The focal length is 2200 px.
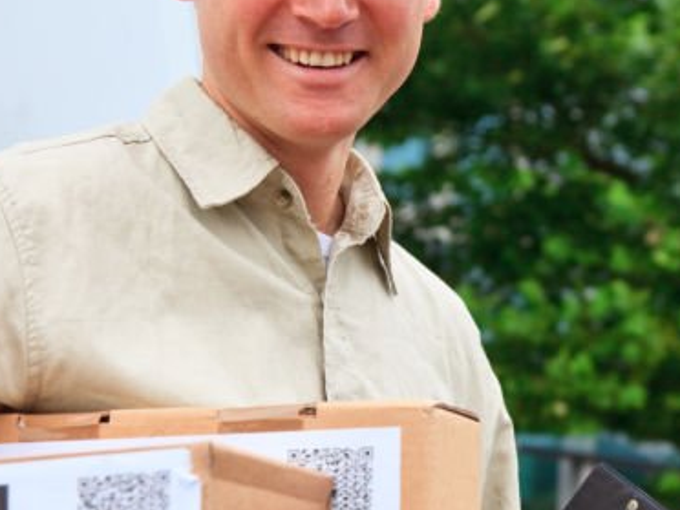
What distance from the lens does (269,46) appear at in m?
1.90

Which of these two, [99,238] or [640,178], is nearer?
[99,238]

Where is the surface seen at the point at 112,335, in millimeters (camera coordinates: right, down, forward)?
(-176, 63, 1735)

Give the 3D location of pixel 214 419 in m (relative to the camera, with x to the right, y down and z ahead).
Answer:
(-0.09, 0.12, 1.60)

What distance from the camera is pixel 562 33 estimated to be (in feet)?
45.5

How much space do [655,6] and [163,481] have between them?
13024 mm

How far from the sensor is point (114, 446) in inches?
56.3

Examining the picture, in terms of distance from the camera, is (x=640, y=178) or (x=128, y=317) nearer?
(x=128, y=317)

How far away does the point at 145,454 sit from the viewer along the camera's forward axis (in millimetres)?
1381

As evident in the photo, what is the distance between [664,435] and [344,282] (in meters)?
12.5

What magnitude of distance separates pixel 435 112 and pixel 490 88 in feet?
1.84

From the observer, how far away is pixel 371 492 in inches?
61.3

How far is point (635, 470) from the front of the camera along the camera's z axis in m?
19.8

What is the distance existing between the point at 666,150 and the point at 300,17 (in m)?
12.3

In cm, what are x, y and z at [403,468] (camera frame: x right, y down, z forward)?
(4, 15, 156)

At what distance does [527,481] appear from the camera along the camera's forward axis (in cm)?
2147

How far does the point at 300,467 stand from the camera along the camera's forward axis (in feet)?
5.01

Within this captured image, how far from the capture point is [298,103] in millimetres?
1892

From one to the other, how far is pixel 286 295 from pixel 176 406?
0.66 ft

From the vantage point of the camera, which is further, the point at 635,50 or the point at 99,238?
the point at 635,50

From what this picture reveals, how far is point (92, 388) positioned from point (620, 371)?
12.2m
